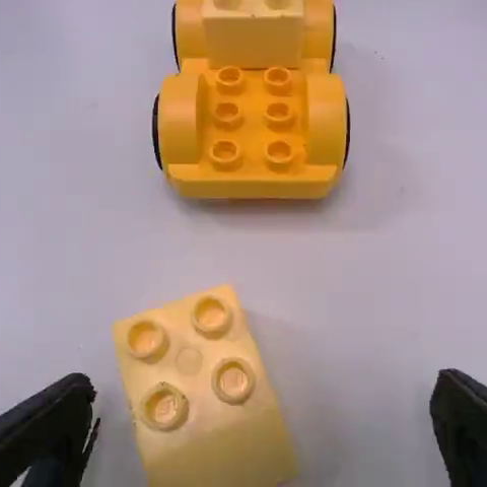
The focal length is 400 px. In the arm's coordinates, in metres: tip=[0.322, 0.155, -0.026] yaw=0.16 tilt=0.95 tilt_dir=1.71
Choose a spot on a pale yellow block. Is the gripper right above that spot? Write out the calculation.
Pale yellow block: pixel (253, 39)
Going straight down, the gripper lands at: (264, 394)
Offset right in the image ≈ -0.003 m
Offset up in the image ≈ 0.108 m
Image right, in the arm's axes = (cos(yaw), sin(yaw)) = (cos(0.16), sin(0.16)) = (0.987, 0.159)
Image up, in the arm's axes = (-sin(yaw), cos(yaw)) = (-0.159, 0.987)
Move = offset right × image right + offset up × image up = -0.003 × (0.987, 0.159) + 0.108 × (-0.159, 0.987) = (-0.020, 0.106) m
Goal = tip + move = (0.322, 0.155) + (-0.020, 0.106) = (0.302, 0.261) m
Length of the move = √((-0.020)² + 0.106²) = 0.108 m
Lined up (within 0.02 m)? 0.108 ≥ 0.02, so no
